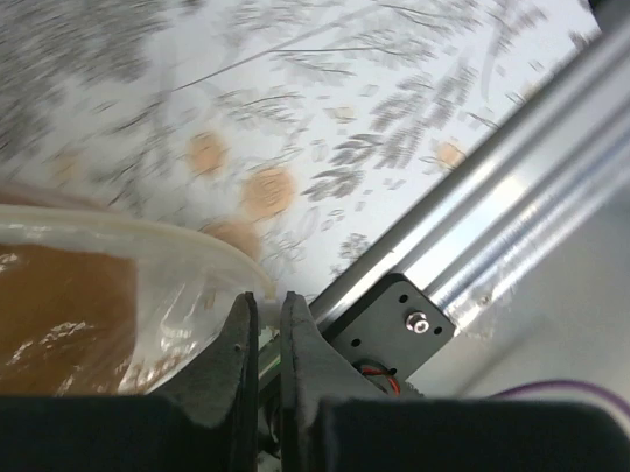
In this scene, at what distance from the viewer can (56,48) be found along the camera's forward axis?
21.0 centimetres

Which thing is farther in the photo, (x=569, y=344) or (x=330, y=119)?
(x=569, y=344)

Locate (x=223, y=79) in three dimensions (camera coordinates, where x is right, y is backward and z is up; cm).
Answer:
(-4.4, -23.8, 7.4)

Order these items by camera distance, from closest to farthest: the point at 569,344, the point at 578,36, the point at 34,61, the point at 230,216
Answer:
the point at 34,61 < the point at 230,216 < the point at 578,36 < the point at 569,344

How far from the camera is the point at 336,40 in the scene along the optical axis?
9.73 inches

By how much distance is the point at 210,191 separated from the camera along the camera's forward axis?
258 millimetres

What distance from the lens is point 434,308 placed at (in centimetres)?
32.5

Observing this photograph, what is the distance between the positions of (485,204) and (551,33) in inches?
3.89

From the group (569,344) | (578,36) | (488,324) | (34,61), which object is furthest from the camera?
(569,344)

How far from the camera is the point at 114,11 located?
0.695 ft

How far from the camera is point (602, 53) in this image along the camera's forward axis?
29.7 centimetres

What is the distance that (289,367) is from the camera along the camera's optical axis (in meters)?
0.096

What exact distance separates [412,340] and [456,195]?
0.098 m

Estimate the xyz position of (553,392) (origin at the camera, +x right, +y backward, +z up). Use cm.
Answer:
(18.7, -40.9, -12.3)

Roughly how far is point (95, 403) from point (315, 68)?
0.237 meters

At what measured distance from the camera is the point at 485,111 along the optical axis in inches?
11.41

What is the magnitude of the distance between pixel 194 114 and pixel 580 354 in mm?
342

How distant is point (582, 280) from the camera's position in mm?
369

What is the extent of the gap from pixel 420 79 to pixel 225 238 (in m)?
0.133

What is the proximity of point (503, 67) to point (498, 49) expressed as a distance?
0.40 inches

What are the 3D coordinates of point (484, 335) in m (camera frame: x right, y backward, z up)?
(0.118, -0.363, -0.070)

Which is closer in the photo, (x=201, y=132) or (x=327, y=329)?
(x=201, y=132)

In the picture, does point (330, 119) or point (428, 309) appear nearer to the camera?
point (330, 119)
